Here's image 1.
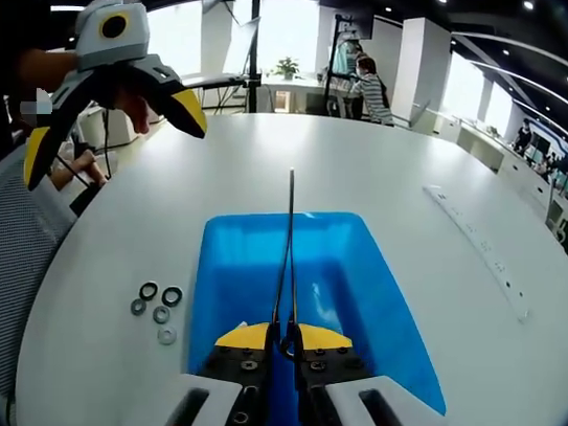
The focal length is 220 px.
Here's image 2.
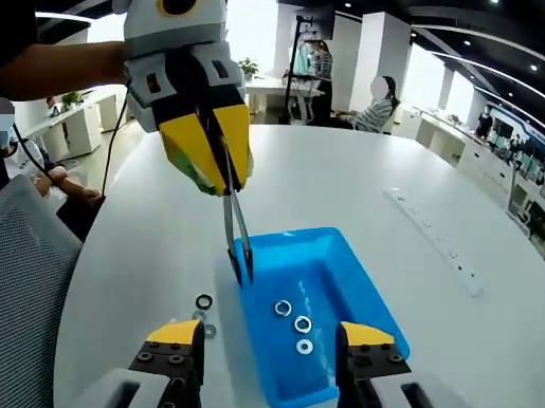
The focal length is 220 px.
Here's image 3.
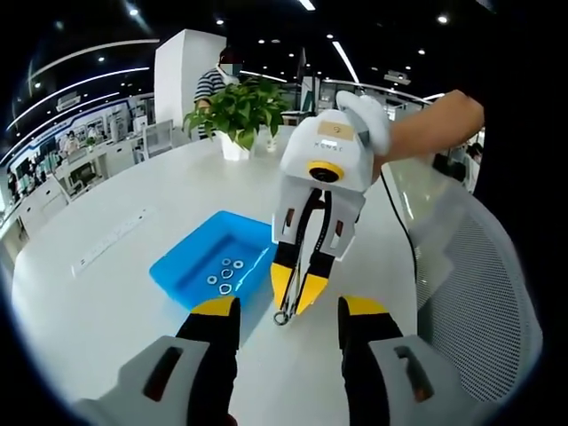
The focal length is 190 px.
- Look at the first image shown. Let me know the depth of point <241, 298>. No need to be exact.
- 16 cm.
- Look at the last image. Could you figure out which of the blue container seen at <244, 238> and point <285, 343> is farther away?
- The blue container seen at <244, 238>.
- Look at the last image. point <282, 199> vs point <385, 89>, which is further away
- Point <385, 89>.
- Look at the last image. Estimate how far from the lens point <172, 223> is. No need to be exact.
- 36 cm.
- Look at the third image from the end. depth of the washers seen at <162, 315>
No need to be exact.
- 14 cm.
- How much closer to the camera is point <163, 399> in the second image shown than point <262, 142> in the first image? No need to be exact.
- 40 cm.
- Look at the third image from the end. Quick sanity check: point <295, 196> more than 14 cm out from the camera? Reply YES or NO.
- YES.
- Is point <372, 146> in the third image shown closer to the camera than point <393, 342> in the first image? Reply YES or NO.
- NO.
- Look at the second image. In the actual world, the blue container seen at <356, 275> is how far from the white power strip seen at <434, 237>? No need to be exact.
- 25 cm.
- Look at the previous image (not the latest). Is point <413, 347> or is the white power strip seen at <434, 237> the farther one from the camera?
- The white power strip seen at <434, 237>.
